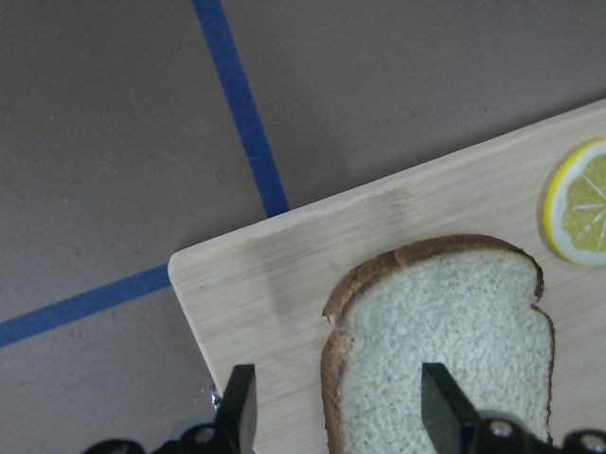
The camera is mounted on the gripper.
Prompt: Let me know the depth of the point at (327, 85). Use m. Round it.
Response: ~0.18 m.

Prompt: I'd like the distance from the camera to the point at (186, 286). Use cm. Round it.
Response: ~17 cm.

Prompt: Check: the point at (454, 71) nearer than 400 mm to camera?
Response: Yes.

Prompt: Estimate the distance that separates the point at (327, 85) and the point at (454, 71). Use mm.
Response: ~55 mm.

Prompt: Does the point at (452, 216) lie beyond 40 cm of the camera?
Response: No.

